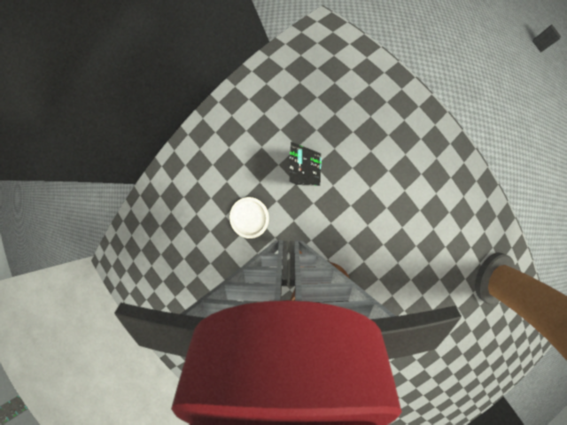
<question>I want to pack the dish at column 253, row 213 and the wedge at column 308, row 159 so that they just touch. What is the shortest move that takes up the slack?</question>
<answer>0.053 meters</answer>
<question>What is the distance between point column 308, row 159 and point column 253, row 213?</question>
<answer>0.113 meters</answer>
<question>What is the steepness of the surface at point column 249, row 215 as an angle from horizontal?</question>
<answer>0°</answer>
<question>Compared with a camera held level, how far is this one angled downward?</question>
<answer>79°</answer>
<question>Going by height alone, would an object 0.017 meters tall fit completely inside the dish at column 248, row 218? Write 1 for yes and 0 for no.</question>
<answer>0</answer>
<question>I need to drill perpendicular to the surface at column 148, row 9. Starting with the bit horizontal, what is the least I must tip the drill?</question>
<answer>0°</answer>
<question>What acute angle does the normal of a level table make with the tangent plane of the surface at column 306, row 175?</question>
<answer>26°</answer>
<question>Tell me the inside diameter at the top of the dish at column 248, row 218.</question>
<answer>0.052 meters</answer>
